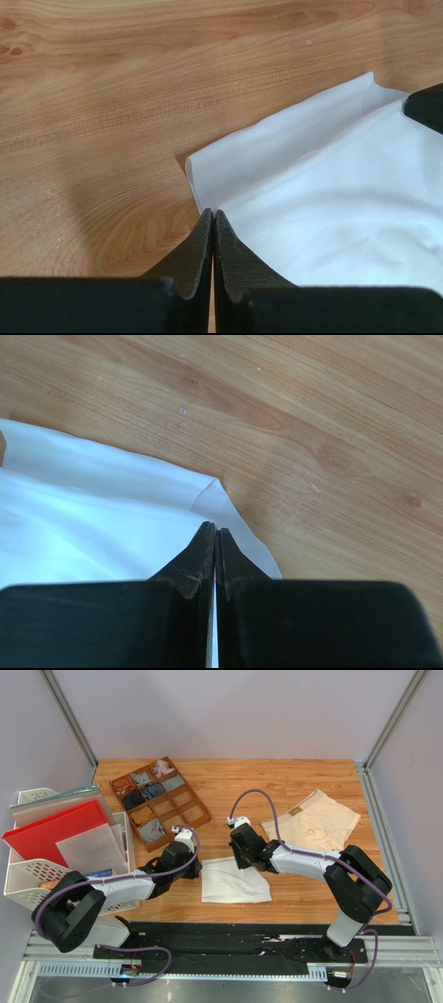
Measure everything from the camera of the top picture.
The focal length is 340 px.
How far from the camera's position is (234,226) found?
171 millimetres

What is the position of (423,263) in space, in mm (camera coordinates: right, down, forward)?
(126, 60, 211)

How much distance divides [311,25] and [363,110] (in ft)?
0.187

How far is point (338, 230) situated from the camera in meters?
0.190

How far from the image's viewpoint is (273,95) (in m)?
0.183

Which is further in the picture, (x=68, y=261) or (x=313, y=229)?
(x=313, y=229)

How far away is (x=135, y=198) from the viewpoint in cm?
15.9

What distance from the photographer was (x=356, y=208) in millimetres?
192

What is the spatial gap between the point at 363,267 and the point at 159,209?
0.404ft

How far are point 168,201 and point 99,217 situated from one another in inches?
1.27

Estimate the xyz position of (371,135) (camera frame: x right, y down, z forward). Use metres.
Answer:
(0.085, -0.017, 0.195)

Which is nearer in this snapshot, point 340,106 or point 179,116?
point 179,116

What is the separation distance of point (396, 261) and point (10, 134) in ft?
0.708

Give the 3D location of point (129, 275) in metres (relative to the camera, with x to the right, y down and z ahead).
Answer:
(-0.043, 0.051, 0.158)

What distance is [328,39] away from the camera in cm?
19.4

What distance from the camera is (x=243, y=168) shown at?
0.577 feet

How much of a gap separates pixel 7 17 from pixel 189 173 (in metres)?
0.102

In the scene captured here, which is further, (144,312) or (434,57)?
(434,57)

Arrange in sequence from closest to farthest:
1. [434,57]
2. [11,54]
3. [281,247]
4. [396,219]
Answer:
[11,54] → [281,247] → [396,219] → [434,57]

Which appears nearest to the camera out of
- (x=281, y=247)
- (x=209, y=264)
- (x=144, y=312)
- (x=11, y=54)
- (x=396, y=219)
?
(x=144, y=312)

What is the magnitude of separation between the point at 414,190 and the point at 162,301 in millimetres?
211

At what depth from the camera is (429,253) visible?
211 millimetres

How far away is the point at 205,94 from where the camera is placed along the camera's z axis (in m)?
0.170
